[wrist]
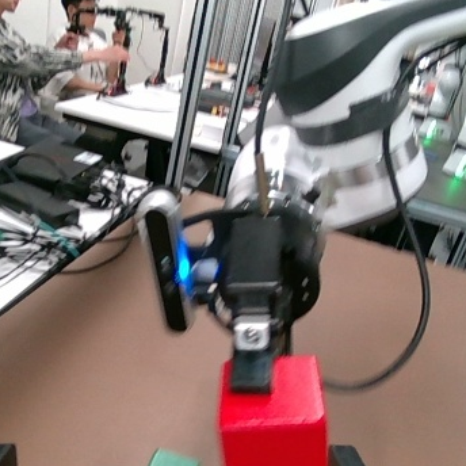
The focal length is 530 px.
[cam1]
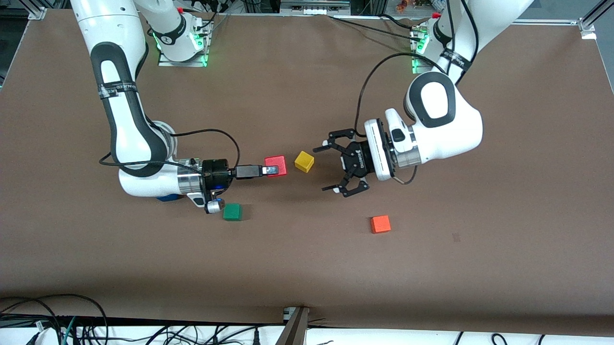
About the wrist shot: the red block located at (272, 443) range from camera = 12.2 inches.
